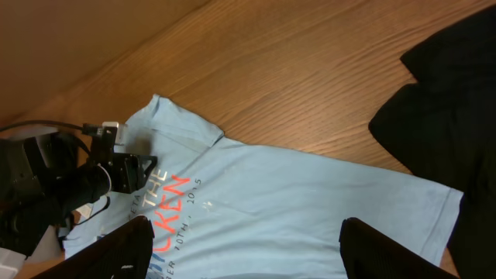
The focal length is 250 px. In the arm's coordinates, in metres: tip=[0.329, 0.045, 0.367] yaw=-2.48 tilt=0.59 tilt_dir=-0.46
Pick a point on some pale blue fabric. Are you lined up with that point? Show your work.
Pale blue fabric: pixel (277, 194)
Spot straight below the gripper: (304, 177)
Error right in the picture ≈ -0.048 m
Error up in the picture ≈ -0.032 m
Picture right, in the arm's axes = (cos(yaw), sin(yaw)) = (cos(-2.48), sin(-2.48)) = (-0.789, -0.614)
Picture up, in the arm's axes = (-sin(yaw), cos(yaw)) = (0.614, -0.789)
Move = error right · picture right + error up · picture up = -0.048 · (-0.789, -0.614) + (-0.032) · (0.614, -0.789) = (0.018, 0.055) m
Target = tip + move = (0.329, 0.045) + (0.018, 0.055) = (0.347, 0.100) m
Distance to move = √(0.018² + 0.055²) = 0.058 m
Lined up (within 0.02 m)? 0.058 ≥ 0.02, so no
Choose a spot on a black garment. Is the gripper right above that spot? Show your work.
Black garment: pixel (432, 125)
Spot straight below the gripper: (304, 177)
Error right in the picture ≈ 0.203 m
Error up in the picture ≈ 0.088 m
Picture right, in the arm's axes = (cos(yaw), sin(yaw)) = (cos(-2.48), sin(-2.48)) = (-0.789, -0.614)
Picture up, in the arm's axes = (-sin(yaw), cos(yaw)) = (0.614, -0.789)
Move = error right · picture right + error up · picture up = 0.203 · (-0.789, -0.614) + 0.088 · (0.614, -0.789) = (-0.106, -0.194) m
Target = tip + move = (0.329, 0.045) + (-0.106, -0.194) = (0.223, -0.149) m
Distance to move = √((-0.106)² + (-0.194)²) = 0.221 m
Lined up (within 0.02 m)? 0.221 ≥ 0.02, so no
